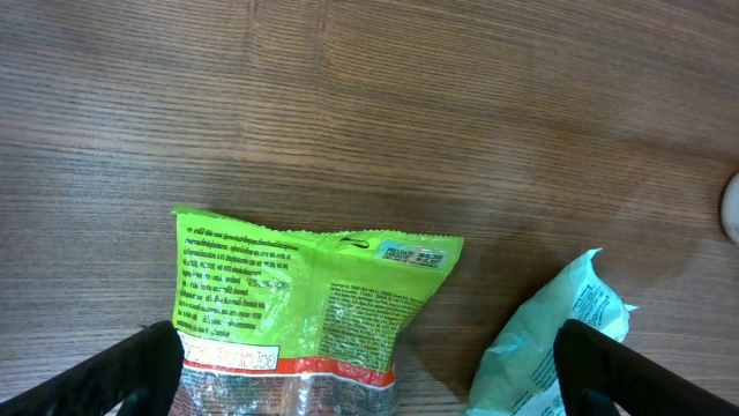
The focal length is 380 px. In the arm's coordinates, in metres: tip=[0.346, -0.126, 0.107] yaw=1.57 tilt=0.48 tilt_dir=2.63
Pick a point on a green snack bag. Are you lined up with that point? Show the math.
Green snack bag: at (298, 301)
Spot straight below the gripper: (322, 270)
Offset right in the image ≈ -0.012 m
Offset up in the image ≈ -0.014 m
Image right, in the arm's axes = (cos(yaw), sin(yaw)) = (cos(1.57), sin(1.57)) = (0.001, 1.000)
Image up, in the arm's axes = (-sin(yaw), cos(yaw)) = (-1.000, 0.001)
Move = offset right × image right + offset up × image up = -0.012 × (0.001, 1.000) + (-0.014) × (-1.000, 0.001) = (0.014, -0.012) m
Target = tip + move = (0.346, -0.126) + (0.014, -0.012) = (0.360, -0.138) m
Length of the move = √(0.014² + (-0.012)²) = 0.018 m
Lined up (within 0.02 m)? 0.018 < 0.02, so yes
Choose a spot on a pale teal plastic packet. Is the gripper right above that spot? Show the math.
Pale teal plastic packet: at (514, 386)
Spot straight below the gripper: (322, 270)
Offset right in the image ≈ 0.110 m
Offset up in the image ≈ -0.072 m
Image right, in the arm's axes = (cos(yaw), sin(yaw)) = (cos(1.57), sin(1.57)) = (0.001, 1.000)
Image up, in the arm's axes = (-sin(yaw), cos(yaw)) = (-1.000, 0.001)
Move = offset right × image right + offset up × image up = 0.110 × (0.001, 1.000) + (-0.072) × (-1.000, 0.001) = (0.072, 0.110) m
Target = tip + move = (0.346, -0.126) + (0.072, 0.110) = (0.418, -0.016) m
Length of the move = √(0.072² + 0.110²) = 0.131 m
Lined up (within 0.02 m)? 0.131 ≥ 0.02, so no
